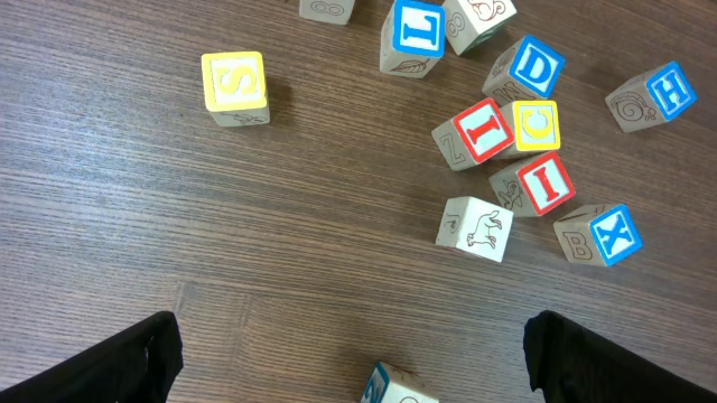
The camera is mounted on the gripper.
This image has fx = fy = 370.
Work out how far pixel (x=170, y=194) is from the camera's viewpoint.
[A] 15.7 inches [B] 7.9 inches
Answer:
[B]
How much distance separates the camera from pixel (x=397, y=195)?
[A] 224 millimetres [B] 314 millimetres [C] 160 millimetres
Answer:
[A]
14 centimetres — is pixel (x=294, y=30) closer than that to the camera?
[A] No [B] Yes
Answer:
[A]
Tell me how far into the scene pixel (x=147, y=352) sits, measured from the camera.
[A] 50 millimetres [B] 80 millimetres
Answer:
[B]
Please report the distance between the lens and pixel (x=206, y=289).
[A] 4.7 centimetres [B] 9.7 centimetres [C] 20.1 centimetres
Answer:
[C]
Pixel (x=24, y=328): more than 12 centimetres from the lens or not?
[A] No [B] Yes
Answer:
[B]
